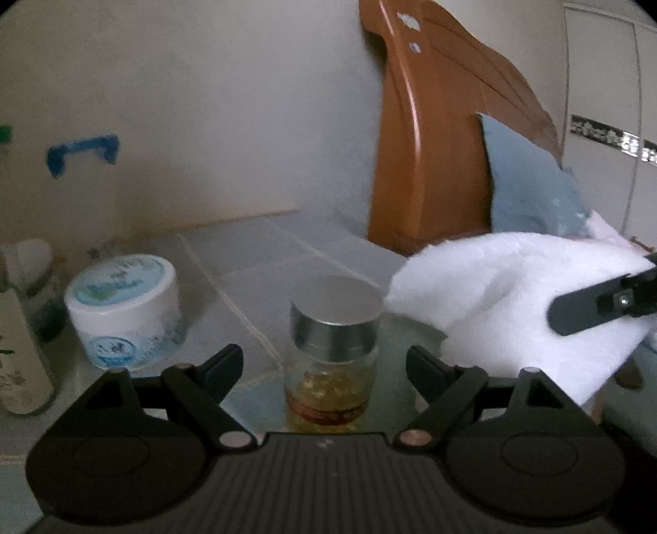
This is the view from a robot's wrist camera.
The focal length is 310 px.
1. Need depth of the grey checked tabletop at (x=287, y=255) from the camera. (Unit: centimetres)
39.6
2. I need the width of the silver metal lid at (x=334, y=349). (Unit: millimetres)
35
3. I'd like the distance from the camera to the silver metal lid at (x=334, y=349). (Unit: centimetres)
11.4
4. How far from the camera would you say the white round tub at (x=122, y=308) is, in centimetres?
16.7
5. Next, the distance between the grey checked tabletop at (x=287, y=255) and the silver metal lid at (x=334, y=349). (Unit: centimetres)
29.2
